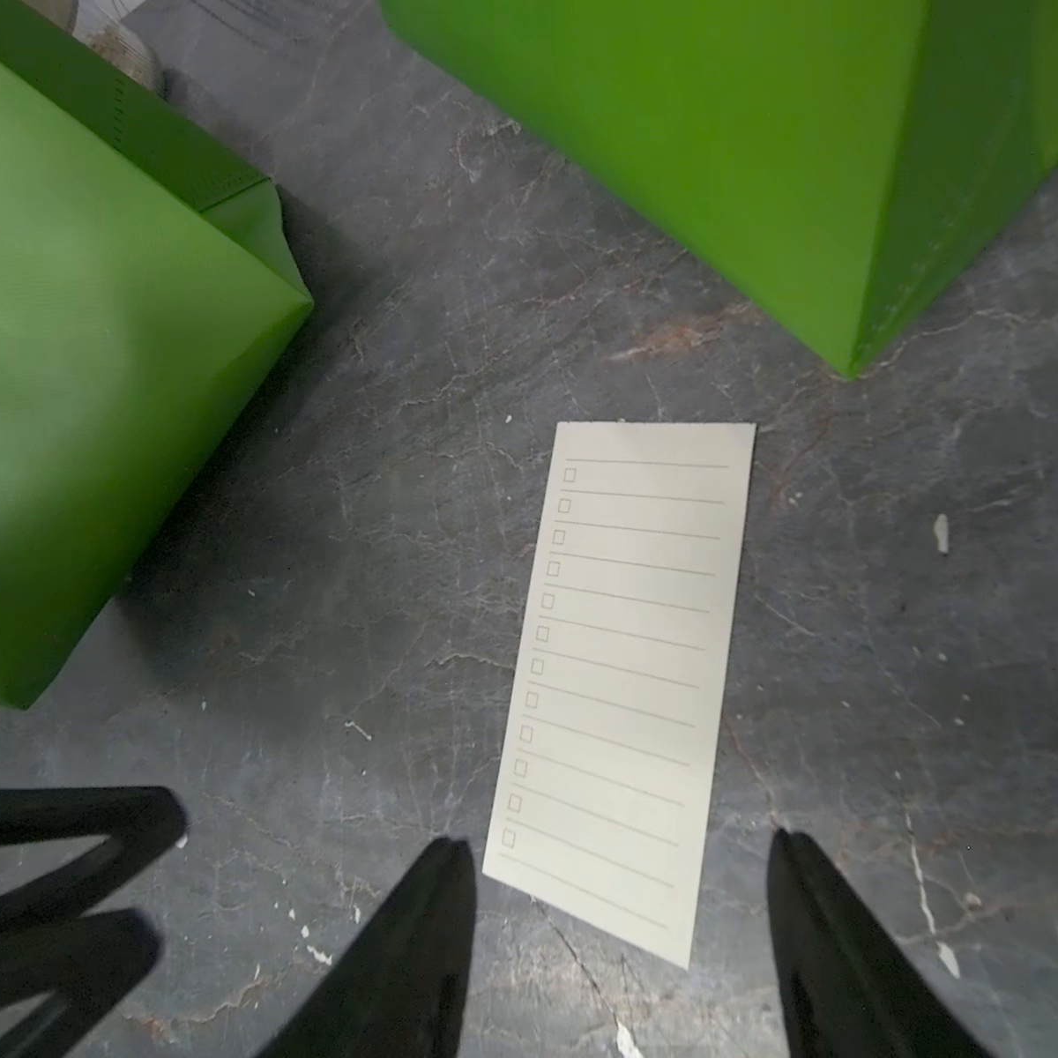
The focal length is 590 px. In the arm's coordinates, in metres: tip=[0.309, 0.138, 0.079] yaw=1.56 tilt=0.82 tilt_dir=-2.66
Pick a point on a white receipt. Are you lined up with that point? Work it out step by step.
White receipt: pixel (603, 787)
Where the gripper would land if it went straight down: (745, 793)
Offset right in the picture ~ -0.042 m
Offset up in the picture ~ -0.002 m
Picture right, in the arm's axes = (cos(yaw), sin(yaw)) = (cos(1.56), sin(1.56)) = (0.011, 1.000)
Picture up, in the arm's axes = (-sin(yaw), cos(yaw)) = (-1.000, 0.011)
Move = offset right * picture right + offset up * picture up = -0.042 * (0.011, 1.000) + (-0.002) * (-1.000, 0.011) = (0.002, -0.042) m
Goal = tip + move = (0.309, 0.138) + (0.002, -0.042) = (0.311, 0.096) m
Length of the move = sqrt(0.002**2 + (-0.042)**2) = 0.042 m
Lined up (within 0.02 m)? 0.042 >= 0.02, so no
